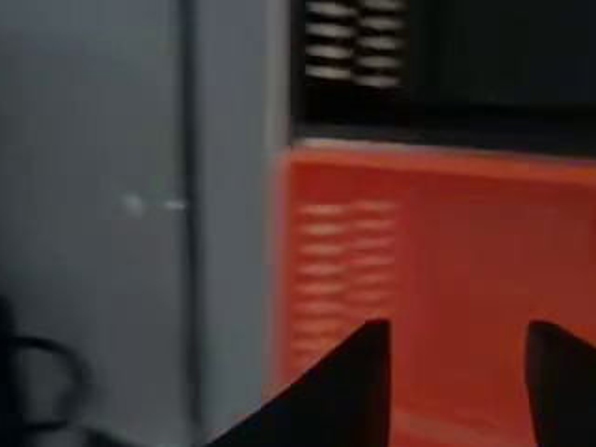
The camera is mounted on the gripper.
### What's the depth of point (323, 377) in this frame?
3.1 inches.

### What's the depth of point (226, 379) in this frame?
64.0 inches.

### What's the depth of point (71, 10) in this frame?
74.6 inches.

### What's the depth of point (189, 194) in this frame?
64.9 inches.

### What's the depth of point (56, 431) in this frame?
82.7 inches.

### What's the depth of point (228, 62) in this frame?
59.6 inches.

